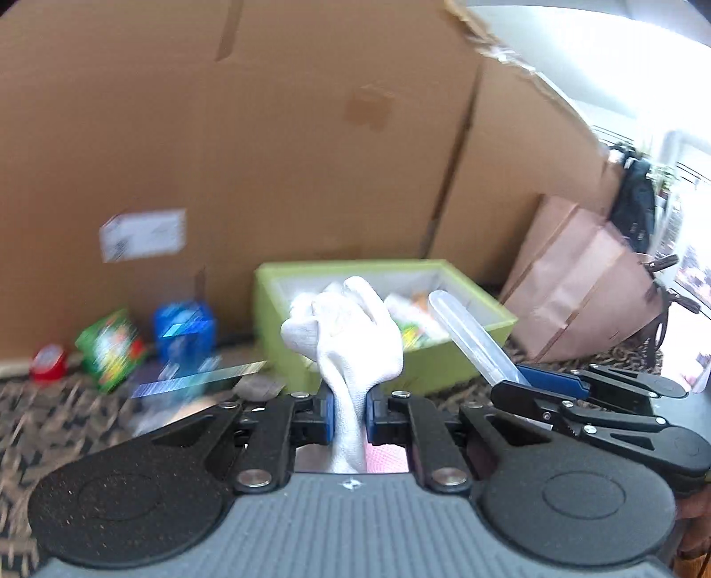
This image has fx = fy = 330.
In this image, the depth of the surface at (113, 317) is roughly 11 inches.
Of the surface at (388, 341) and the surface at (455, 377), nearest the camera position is the surface at (388, 341).
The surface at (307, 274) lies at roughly 15 inches from the camera.
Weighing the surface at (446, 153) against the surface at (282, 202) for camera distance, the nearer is the surface at (282, 202).
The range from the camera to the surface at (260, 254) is 14 inches.
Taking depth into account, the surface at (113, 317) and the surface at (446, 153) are 18 inches apart.
